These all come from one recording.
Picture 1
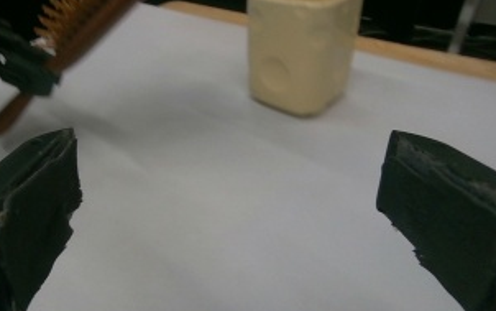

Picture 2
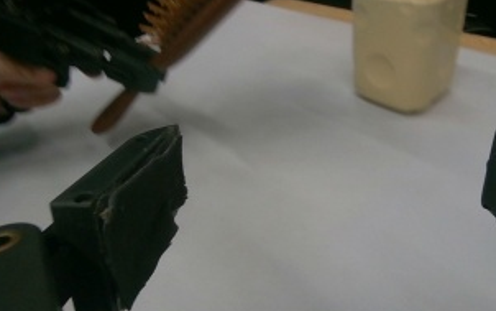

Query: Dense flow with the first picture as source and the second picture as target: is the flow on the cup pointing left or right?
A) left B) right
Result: B) right
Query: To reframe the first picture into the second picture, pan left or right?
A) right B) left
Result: B) left
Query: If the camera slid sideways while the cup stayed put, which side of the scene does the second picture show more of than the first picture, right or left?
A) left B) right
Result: A) left
